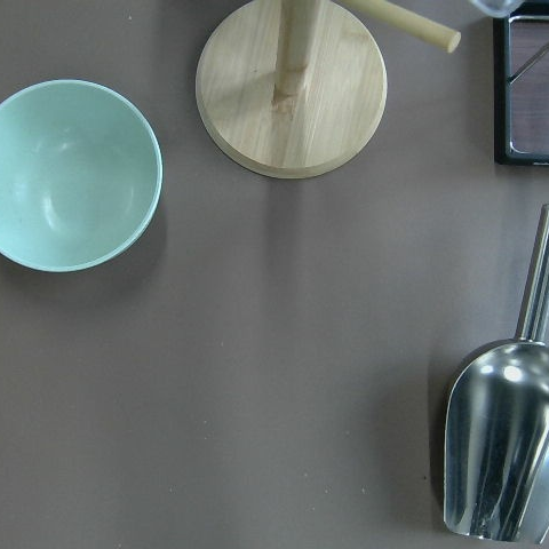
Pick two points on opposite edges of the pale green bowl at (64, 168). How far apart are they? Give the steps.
Physical span: about 13.2 cm
Edges: (63, 80), (63, 270)
Apparent span = 270 - 80 = 190 px
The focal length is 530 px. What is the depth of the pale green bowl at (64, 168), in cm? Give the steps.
Depth = focal length * physical span / apparent span = 530 * 13.2 / 190 = 36.8 cm
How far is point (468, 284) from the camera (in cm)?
40.4
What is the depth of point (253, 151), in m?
0.406
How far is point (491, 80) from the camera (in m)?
0.422
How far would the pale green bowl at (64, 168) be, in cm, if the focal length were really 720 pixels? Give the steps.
Depth = focal length * physical span / apparent span = 720 * 13.2 / 190 = 50.0 cm
